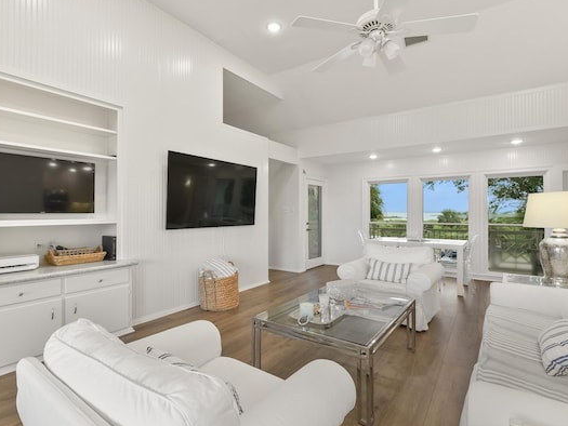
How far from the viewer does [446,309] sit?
13.2 feet

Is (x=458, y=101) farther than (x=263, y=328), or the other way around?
(x=458, y=101)

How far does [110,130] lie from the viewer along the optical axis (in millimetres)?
3286

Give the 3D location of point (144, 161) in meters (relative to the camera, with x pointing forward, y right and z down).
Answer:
(3.51, -1.58, -0.59)

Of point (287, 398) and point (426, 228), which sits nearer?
point (287, 398)

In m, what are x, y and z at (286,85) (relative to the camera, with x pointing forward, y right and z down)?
(5.42, 0.04, -2.24)

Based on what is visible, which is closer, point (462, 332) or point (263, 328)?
point (263, 328)

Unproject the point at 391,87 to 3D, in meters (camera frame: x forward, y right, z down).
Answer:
(4.86, 1.69, -1.99)

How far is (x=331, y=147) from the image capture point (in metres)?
6.06

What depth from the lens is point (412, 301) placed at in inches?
107

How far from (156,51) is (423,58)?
3524 mm

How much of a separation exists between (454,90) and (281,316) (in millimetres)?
4313

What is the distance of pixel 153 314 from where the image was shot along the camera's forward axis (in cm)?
361

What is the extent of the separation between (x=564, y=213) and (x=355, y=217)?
4503 mm

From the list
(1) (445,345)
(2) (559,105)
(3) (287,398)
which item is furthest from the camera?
(2) (559,105)

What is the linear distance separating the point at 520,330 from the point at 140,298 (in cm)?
350

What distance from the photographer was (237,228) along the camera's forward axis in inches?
189

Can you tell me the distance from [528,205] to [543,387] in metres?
1.93

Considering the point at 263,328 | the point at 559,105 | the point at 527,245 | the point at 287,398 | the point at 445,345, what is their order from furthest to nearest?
the point at 527,245, the point at 559,105, the point at 445,345, the point at 263,328, the point at 287,398

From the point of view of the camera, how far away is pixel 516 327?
215cm

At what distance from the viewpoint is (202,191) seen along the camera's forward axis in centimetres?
406

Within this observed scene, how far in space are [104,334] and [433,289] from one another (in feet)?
11.0

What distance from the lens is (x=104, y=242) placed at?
3.42 metres
